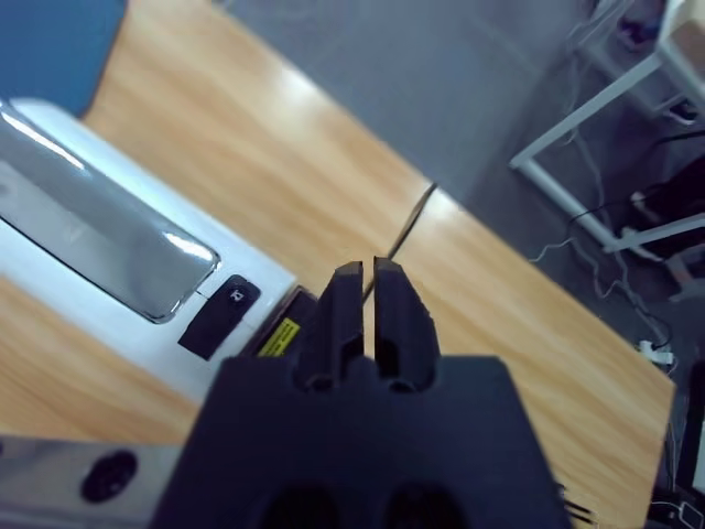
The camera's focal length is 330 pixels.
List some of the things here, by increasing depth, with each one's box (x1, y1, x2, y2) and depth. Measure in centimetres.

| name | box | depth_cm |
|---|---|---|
| black box yellow label | [257, 317, 301, 357] | 24.0 |
| white metal table frame | [509, 0, 705, 252] | 98.9 |
| white power strip | [638, 341, 675, 366] | 165.2 |
| white cable | [576, 129, 666, 343] | 174.5 |

